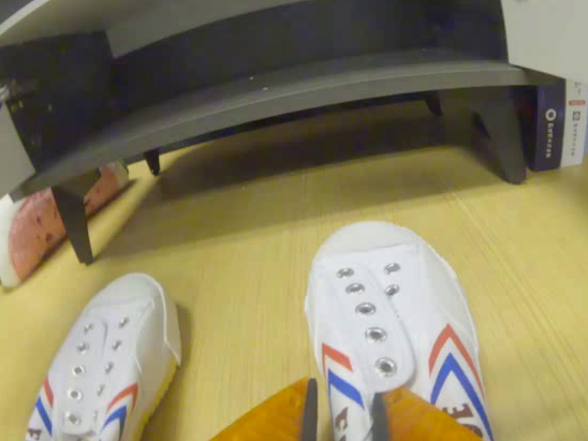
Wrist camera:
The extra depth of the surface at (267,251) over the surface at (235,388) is 10.6 centimeters.
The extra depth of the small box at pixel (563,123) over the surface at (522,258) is 5.5 centimeters.
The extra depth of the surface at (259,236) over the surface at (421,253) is 12.6 centimeters.
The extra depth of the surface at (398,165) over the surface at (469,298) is 16.9 centimeters.
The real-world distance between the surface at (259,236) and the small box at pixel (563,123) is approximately 33.3 centimeters.
